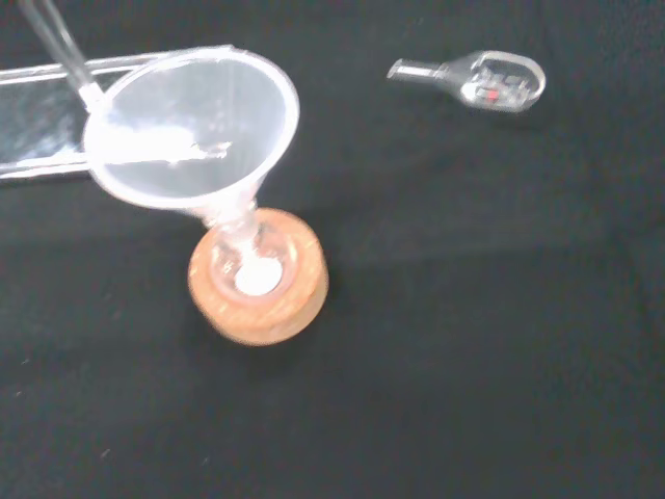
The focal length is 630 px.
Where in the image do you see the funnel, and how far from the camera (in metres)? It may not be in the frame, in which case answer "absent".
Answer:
(192, 130), 0.290 m
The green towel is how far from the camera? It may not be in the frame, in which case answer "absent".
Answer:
absent
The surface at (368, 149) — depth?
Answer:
0.436 m
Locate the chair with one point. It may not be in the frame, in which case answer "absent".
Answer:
absent
